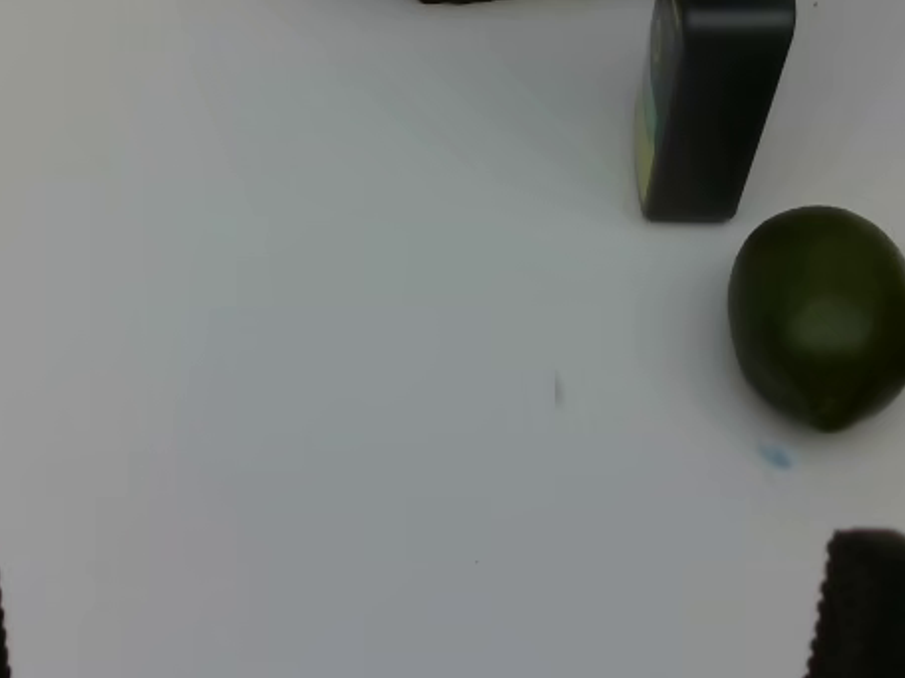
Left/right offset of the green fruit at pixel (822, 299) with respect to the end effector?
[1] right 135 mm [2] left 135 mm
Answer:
[1]
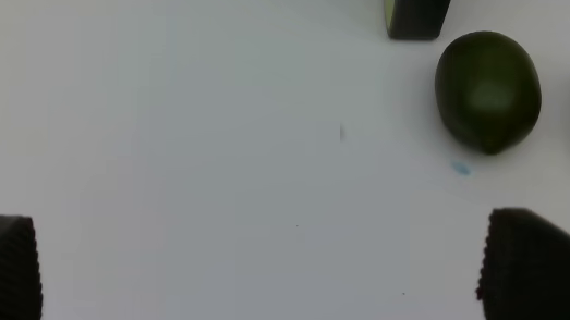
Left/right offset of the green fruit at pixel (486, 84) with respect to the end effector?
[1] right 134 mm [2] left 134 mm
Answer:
[1]
